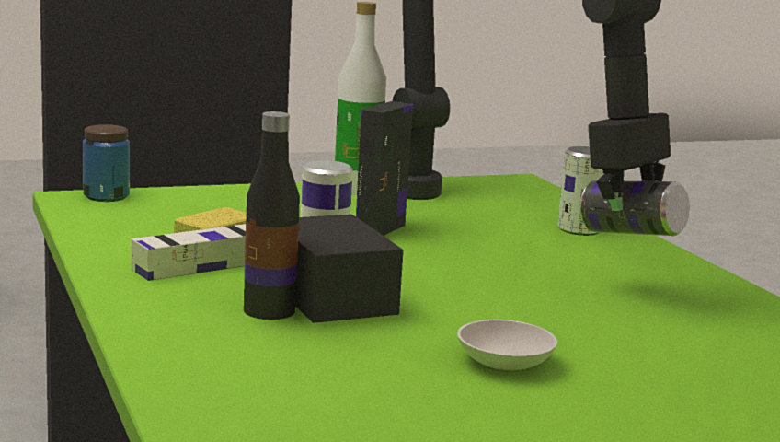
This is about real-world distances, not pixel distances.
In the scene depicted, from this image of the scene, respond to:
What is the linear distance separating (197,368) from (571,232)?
2.439ft

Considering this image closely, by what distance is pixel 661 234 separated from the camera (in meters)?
1.49

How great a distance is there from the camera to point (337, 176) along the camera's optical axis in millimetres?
1584

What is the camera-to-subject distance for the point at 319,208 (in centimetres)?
159.4

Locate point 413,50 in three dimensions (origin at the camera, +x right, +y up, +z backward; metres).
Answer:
(0.037, 0.267, -1.919)

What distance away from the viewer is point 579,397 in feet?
4.04

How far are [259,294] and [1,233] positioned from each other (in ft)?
11.88

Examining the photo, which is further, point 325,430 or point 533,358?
point 533,358

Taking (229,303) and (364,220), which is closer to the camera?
(229,303)

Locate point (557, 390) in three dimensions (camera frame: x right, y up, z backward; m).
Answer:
(0.170, -0.172, -1.242)

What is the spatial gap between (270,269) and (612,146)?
43.3cm

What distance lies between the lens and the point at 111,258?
157.3cm

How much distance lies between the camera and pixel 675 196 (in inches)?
58.22

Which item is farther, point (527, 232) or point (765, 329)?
point (527, 232)

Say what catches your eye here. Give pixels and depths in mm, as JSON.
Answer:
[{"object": "box", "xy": [189, 252], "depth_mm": 1519}, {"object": "bowl", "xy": [507, 343], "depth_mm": 1341}]

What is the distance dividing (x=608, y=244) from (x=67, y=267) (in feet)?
2.49

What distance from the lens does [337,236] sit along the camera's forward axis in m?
1.45

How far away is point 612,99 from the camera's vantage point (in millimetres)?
1492
